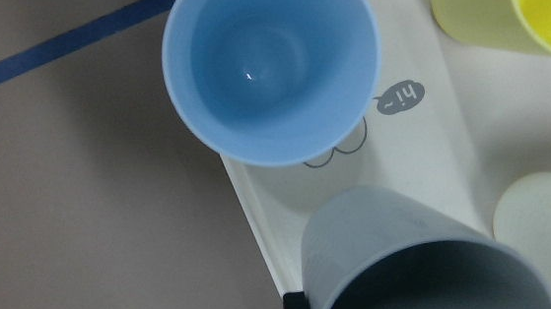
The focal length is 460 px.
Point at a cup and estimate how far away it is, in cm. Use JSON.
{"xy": [272, 47], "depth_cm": 23.3}
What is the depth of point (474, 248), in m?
0.186
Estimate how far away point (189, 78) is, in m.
0.183
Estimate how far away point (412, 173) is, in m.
0.260
